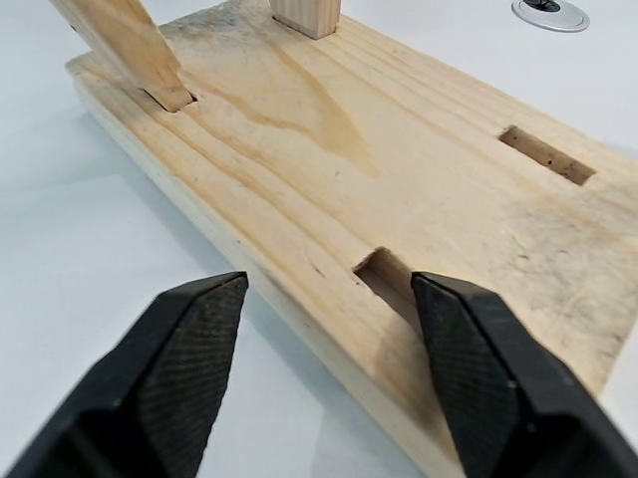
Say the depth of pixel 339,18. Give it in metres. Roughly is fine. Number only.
0.20

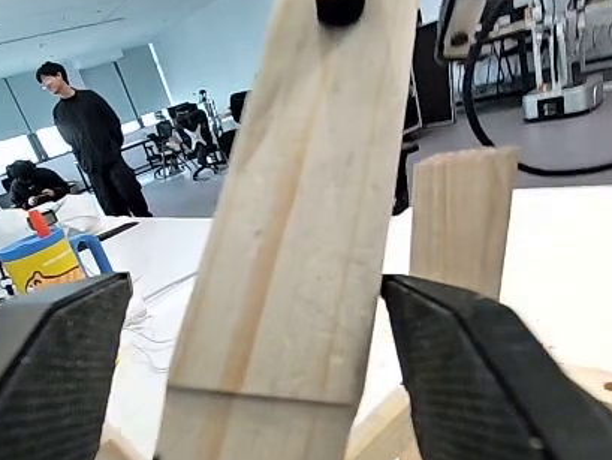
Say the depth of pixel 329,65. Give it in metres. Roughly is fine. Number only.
0.12

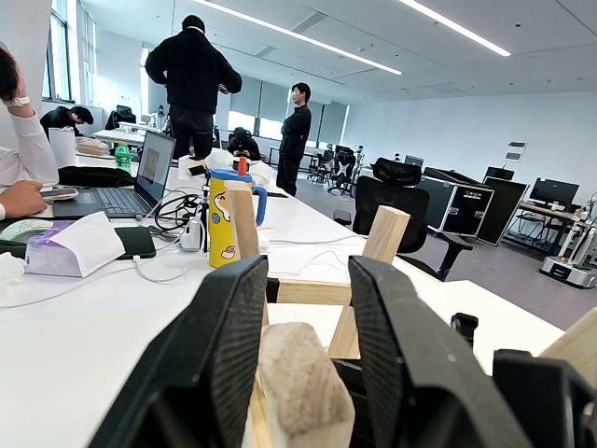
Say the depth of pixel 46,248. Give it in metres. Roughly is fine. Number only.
0.47

